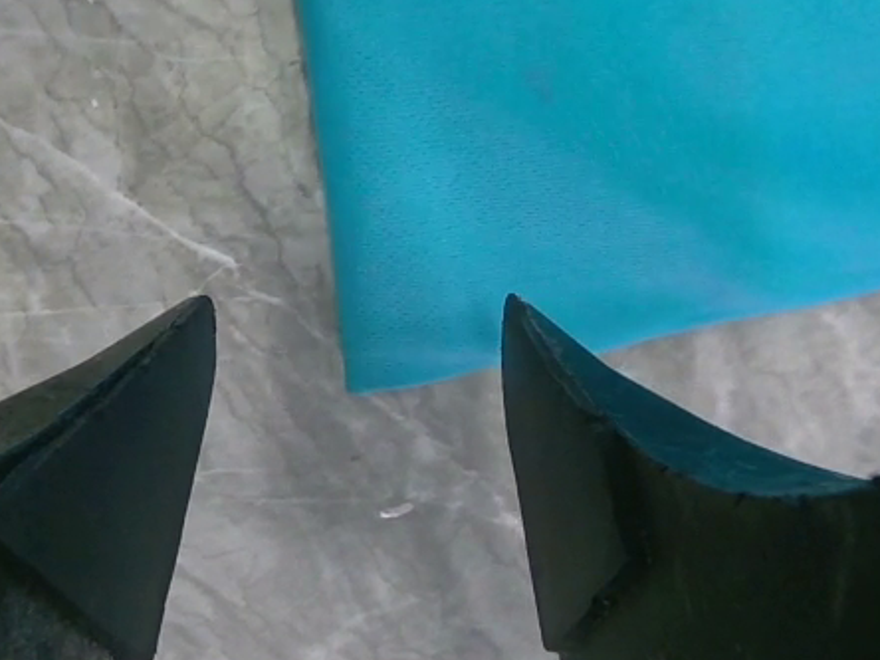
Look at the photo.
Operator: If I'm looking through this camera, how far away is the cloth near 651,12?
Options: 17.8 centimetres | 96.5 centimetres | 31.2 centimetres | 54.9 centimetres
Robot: 17.8 centimetres
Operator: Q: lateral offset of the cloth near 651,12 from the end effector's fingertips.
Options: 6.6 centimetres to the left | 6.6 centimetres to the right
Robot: 6.6 centimetres to the right
